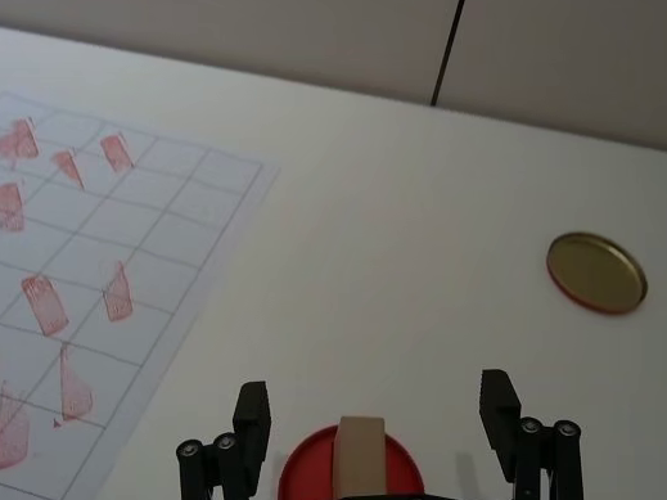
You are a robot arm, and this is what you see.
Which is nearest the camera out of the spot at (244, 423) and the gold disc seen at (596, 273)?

the spot at (244, 423)

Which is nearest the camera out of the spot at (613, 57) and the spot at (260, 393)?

the spot at (260, 393)

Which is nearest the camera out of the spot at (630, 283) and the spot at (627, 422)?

the spot at (627, 422)

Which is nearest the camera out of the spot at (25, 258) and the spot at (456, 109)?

the spot at (25, 258)

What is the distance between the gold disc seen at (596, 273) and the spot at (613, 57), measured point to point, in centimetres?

17.4 centimetres

